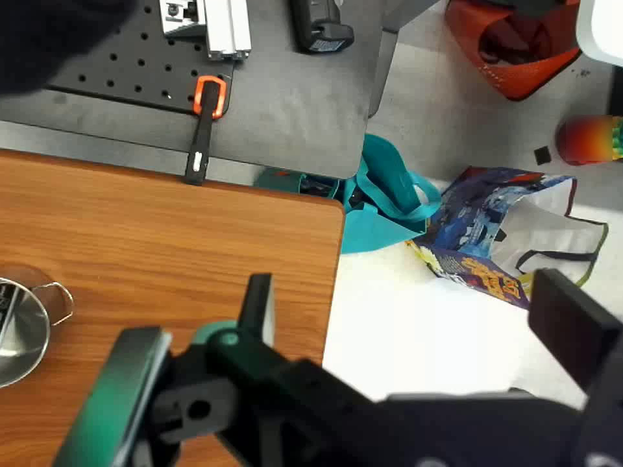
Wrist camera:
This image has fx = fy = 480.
Where along the depth axis is the point at (x=126, y=219), counting from the camera?
=> The depth is 466 mm.
Estimate the camera's range to the point at (x=293, y=309).
=> The point at (x=293, y=309) sits about 517 mm away.
Please compute the straight-line distance between the point at (x=96, y=181) and the point at (x=161, y=401).
=> roughly 407 mm
How far from the camera would you say the point at (x=322, y=274) is?
=> Around 518 mm.
Is it more than 300 mm from the camera to the point at (x=356, y=167)? (Y/N)
=> Y
Find the depth of the point at (x=96, y=181).
=> Roughly 455 mm from the viewpoint.
